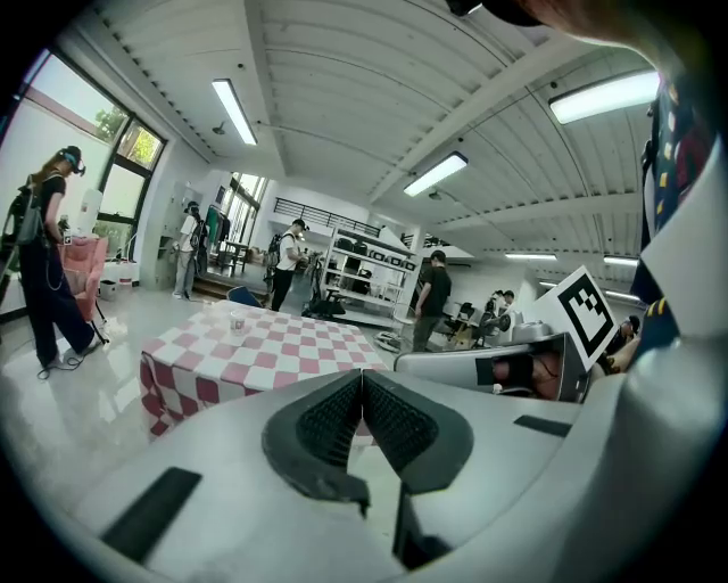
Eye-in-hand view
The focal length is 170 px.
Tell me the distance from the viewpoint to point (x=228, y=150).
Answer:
Roughly 241.2 cm.
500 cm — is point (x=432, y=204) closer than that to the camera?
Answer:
Yep.
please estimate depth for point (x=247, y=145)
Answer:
Roughly 226.0 cm.
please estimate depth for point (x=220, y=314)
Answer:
Roughly 64.1 cm.
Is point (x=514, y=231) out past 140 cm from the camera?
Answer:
Yep.
